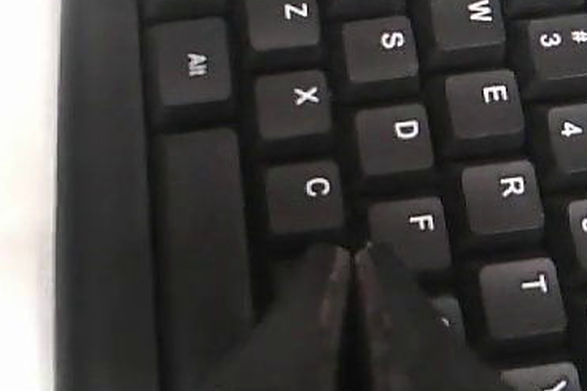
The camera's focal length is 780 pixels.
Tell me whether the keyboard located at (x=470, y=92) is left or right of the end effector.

right

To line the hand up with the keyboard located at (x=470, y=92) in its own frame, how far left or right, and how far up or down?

right by 1.0 inches; up by 1.0 inches

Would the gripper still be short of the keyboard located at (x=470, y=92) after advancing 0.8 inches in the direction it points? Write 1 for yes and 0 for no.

1

